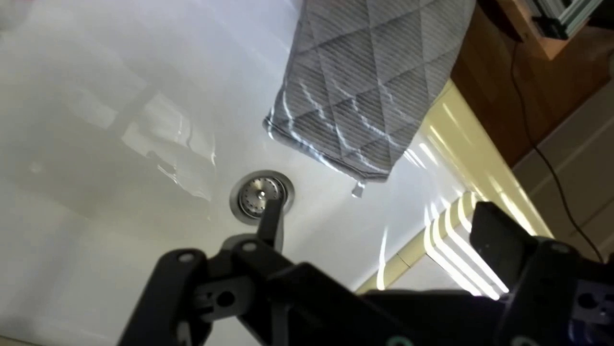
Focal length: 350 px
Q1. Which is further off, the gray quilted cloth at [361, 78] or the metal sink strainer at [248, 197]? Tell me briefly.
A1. That's the metal sink strainer.

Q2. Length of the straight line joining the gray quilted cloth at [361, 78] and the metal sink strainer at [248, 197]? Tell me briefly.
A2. I'd say 35.3 cm.

